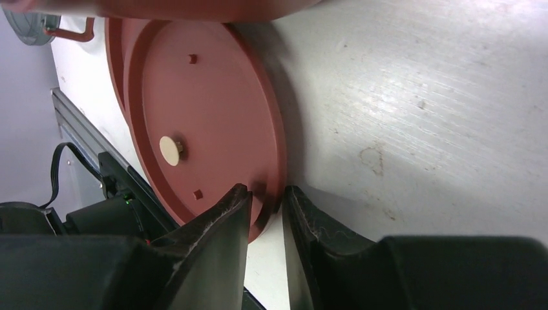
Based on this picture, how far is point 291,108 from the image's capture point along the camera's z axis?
0.137 metres

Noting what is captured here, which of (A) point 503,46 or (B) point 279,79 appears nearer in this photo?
(A) point 503,46

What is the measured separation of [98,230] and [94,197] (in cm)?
23.0

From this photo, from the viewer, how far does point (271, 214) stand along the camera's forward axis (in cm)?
14.2

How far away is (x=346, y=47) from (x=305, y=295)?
0.296 feet

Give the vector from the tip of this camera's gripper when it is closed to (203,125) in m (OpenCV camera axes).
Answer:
(-0.038, -0.036, 0.021)

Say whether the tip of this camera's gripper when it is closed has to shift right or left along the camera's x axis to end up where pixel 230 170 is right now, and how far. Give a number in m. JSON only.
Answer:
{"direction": "left", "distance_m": 0.021}

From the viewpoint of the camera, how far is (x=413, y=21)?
0.092m

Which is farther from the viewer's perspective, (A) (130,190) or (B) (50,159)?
(B) (50,159)

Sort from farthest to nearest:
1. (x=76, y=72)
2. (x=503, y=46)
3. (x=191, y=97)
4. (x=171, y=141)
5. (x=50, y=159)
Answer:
1. (x=50, y=159)
2. (x=76, y=72)
3. (x=171, y=141)
4. (x=191, y=97)
5. (x=503, y=46)

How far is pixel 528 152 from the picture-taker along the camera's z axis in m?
0.082

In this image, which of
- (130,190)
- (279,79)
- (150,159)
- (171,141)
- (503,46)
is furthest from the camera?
(130,190)

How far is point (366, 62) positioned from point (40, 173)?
1.935ft

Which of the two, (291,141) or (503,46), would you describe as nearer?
(503,46)

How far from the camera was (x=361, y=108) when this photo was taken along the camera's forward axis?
11.3cm

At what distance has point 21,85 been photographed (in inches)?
16.26

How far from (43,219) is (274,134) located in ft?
0.805

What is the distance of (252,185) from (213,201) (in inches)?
1.86

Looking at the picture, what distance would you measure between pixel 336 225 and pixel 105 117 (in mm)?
322

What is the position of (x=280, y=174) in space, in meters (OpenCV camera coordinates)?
(0.004, 0.009, 0.130)

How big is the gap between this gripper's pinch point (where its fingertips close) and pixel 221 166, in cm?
3.5

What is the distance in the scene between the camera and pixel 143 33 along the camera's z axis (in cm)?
17.6

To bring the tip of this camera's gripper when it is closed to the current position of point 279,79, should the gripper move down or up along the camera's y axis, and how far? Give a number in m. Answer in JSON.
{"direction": "up", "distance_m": 0.055}

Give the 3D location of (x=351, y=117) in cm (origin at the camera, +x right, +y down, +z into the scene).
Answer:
(3.3, -1.5, 11.7)

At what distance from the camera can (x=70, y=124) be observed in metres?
0.435

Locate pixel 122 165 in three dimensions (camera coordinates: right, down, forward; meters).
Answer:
(-0.173, 0.012, 0.323)

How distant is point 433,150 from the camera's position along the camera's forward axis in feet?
0.325
